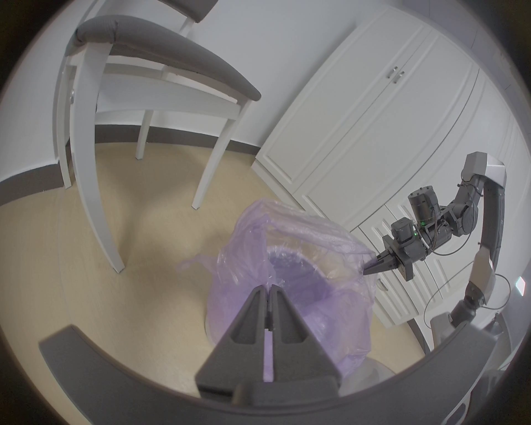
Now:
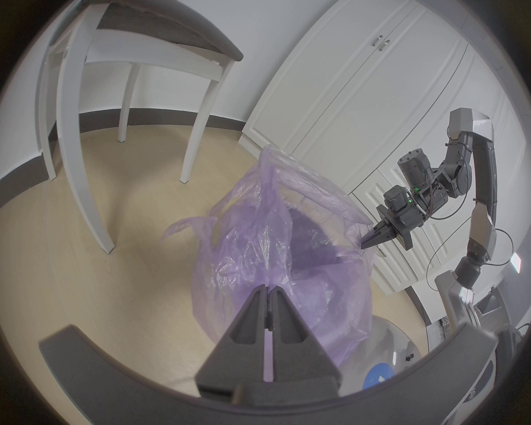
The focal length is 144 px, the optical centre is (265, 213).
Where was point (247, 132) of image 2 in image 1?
[260, 159]
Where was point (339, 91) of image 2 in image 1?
[352, 125]
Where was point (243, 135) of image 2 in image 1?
[256, 162]
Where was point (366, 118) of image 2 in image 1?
[377, 154]
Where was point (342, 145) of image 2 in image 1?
[352, 180]
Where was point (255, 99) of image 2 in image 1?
[270, 125]
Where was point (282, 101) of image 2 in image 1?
[296, 132]
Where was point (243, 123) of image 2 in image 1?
[257, 148]
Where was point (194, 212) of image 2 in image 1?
[203, 239]
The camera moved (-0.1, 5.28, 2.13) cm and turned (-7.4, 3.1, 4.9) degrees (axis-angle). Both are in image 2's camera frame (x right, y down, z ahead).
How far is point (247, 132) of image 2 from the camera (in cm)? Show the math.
In image 1: (260, 159)
Lens distortion: too large to triangulate
Depth ~ 90.0 cm
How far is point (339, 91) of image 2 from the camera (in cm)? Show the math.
In image 1: (352, 125)
Lens distortion: too large to triangulate
Depth ~ 54.4 cm
